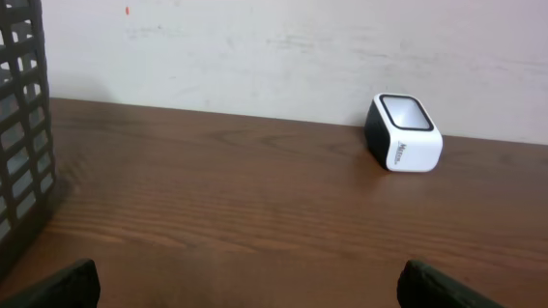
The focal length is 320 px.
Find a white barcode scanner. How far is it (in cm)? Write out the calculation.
Location: (403, 135)
Edges: (364, 129), (441, 136)
Size in pixels = sqrt((441 - 364)^2 + (136 - 129)^2) = 77 px
Physical size: about 11.9 cm
Distance from the camera = focal length * physical size / size in pixels = 320 * 11.9 / 77 = 49.5 cm
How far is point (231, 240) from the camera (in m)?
0.332
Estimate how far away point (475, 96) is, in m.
0.599
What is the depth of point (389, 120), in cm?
48.2
